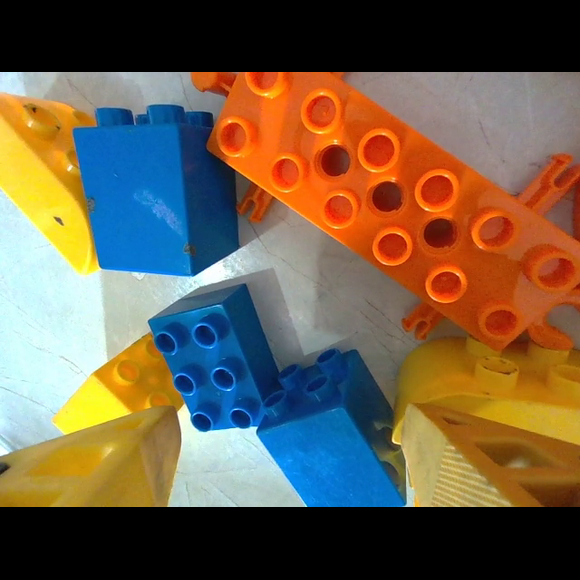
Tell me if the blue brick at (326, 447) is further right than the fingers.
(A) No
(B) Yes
(B)
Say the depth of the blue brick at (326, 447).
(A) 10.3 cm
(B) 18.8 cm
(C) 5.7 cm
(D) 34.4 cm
(A)
